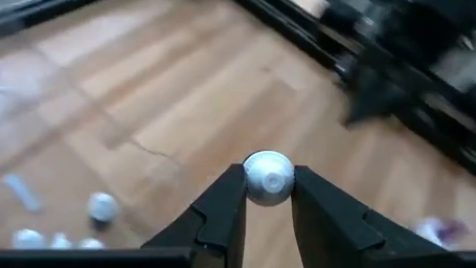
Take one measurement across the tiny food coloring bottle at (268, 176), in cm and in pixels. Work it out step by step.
Physical span ≈ 1.6 cm
Edge pixels: (268, 151), (268, 206)
Span in pixels = 206 - 151 = 55 px
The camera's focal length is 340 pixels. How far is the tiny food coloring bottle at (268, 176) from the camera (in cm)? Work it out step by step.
Distance from the camera = focal length * physical span / span in pixels = 340 * 1.6 / 55 = 9.9 cm
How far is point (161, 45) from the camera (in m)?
0.445
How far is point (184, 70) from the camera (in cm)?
43.2
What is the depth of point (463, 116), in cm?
31.2
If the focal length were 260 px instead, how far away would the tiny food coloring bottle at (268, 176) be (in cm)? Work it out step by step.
Distance from the camera = focal length * physical span / span in pixels = 260 * 1.6 / 55 = 7.6 cm
